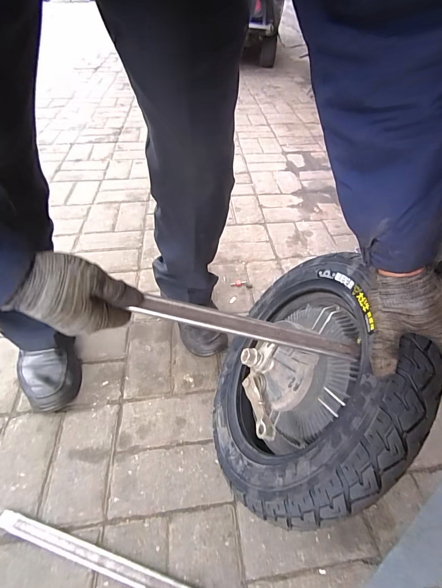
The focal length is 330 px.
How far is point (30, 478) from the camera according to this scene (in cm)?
56.0

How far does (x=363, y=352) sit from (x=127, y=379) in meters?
0.488

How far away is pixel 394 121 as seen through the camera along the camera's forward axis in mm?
233

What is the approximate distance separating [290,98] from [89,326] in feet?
8.055

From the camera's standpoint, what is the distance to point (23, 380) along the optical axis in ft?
2.134

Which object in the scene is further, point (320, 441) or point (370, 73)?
point (320, 441)

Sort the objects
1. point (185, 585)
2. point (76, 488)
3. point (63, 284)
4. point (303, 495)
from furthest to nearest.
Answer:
point (76, 488), point (185, 585), point (303, 495), point (63, 284)

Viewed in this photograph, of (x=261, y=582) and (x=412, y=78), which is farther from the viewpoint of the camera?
(x=261, y=582)

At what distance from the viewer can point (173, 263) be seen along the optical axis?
0.618 m

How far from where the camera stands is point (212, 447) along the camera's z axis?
22.84 inches

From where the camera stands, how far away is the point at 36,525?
0.504 meters

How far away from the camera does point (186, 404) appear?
0.644 meters

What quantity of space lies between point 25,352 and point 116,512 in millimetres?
362

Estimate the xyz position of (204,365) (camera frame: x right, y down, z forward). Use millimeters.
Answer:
(-32, 155, 708)

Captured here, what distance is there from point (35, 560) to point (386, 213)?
640 millimetres

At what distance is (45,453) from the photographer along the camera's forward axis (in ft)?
1.930

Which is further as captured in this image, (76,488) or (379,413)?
(76,488)

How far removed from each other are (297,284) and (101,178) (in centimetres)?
116.3

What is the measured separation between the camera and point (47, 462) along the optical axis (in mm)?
577

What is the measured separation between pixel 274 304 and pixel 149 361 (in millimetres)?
314

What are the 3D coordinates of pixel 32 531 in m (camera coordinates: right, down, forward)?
(-0.274, 0.349, 0.498)

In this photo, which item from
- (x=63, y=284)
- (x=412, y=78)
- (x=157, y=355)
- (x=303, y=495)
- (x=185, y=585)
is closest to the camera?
(x=412, y=78)

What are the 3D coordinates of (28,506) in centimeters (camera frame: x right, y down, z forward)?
(-29.6, 32.9, 52.6)
